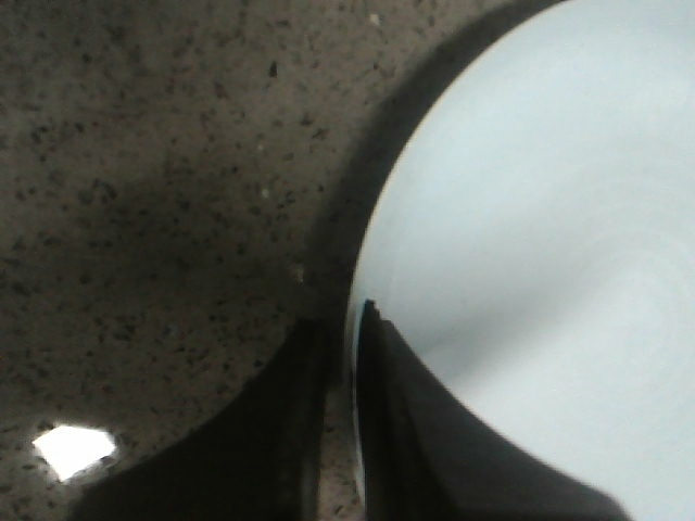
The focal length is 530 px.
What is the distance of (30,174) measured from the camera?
0.11 m

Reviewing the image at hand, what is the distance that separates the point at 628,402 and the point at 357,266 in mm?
93

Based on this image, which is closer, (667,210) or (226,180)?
(226,180)

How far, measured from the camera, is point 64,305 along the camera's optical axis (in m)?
0.11

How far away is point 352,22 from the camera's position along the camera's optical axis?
129 millimetres

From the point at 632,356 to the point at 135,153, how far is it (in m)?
0.14

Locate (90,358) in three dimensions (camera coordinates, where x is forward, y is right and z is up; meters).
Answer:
(0.114, -0.055, -0.026)

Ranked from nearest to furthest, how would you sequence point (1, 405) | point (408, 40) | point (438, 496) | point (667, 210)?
1. point (438, 496)
2. point (1, 405)
3. point (408, 40)
4. point (667, 210)

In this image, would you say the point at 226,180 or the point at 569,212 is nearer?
the point at 226,180

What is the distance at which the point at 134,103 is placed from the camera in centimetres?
11.5

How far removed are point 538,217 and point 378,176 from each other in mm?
47

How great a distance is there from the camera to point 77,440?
0.11 metres

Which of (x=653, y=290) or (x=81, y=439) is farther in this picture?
(x=653, y=290)

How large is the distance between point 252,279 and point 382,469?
2.01 inches

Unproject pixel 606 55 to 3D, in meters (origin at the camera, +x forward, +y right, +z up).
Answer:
(0.139, 0.067, 0.047)

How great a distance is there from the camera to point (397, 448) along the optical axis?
80mm

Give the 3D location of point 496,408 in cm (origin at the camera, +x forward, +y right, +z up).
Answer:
(14.4, 4.0, -4.6)

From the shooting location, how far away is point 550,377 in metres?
0.15

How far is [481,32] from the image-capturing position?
0.446ft

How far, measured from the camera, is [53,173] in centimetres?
11.1

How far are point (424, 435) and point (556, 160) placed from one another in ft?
0.31

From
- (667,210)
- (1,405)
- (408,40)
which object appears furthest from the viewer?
(667,210)

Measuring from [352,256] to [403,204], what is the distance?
1.8 centimetres
